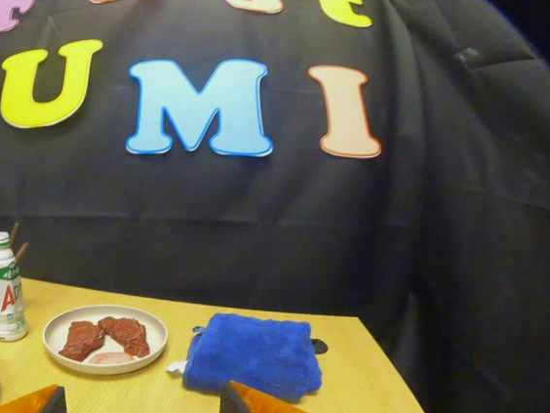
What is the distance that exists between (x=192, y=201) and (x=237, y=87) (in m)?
0.269

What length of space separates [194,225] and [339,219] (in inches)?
11.03

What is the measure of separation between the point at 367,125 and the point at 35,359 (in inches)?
27.99

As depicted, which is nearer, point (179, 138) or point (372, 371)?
point (372, 371)

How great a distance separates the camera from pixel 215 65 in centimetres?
55.1

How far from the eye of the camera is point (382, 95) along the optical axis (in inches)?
22.10

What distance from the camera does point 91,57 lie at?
1.712 feet

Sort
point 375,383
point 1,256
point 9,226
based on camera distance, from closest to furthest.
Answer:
point 1,256
point 375,383
point 9,226

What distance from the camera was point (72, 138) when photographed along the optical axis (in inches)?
21.82

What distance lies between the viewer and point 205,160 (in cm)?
58.8

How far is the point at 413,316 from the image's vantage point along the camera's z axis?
2.086 ft

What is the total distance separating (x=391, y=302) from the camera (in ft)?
2.120

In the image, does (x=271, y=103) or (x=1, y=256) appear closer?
(x=1, y=256)

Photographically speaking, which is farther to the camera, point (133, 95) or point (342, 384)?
point (133, 95)

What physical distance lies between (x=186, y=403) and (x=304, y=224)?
1.356ft

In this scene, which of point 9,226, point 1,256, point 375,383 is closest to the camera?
point 1,256

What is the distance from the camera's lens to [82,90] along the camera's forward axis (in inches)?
21.52

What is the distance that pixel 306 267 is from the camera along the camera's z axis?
2.010 feet

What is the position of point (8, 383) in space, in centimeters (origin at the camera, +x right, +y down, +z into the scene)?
(-27.9, 22.3, 20.6)

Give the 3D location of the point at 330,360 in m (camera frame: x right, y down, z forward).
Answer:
(0.100, 0.244, 0.418)

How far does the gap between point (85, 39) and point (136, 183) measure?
0.380 m

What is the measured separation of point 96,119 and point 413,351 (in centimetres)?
88.1

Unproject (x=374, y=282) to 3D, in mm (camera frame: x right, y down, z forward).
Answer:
(221, 165, 638)
